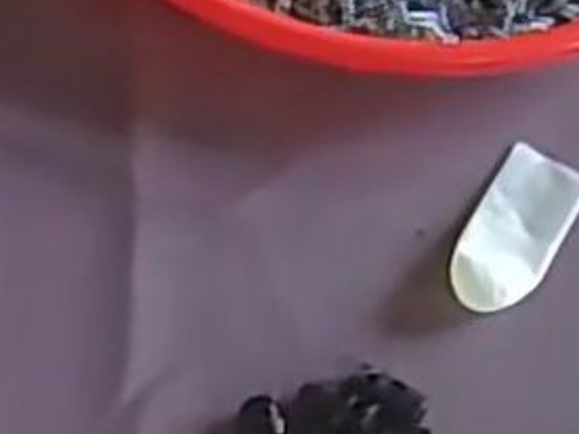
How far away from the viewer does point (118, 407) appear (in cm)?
36.4

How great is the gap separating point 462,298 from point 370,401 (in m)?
0.041

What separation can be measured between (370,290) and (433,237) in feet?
0.080

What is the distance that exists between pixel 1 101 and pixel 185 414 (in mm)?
113

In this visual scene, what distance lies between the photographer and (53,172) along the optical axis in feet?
1.310

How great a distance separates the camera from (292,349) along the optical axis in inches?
14.56

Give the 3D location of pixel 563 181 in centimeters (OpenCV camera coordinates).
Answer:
(8.0, -1.0, 39.5)

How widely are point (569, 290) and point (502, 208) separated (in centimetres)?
3.1

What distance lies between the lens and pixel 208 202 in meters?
0.392

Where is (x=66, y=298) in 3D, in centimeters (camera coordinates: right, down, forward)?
(-6.0, 2.2, 38.1)

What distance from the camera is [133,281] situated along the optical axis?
382 millimetres

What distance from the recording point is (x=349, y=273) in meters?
0.383

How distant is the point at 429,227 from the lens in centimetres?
39.0

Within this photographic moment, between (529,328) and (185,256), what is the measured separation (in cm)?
9.7

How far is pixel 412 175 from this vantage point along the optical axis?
39.8 centimetres

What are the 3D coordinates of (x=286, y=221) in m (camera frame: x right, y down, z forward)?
(-0.001, 0.001, 0.390)

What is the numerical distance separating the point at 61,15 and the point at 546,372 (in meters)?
0.182

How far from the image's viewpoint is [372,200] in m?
0.395
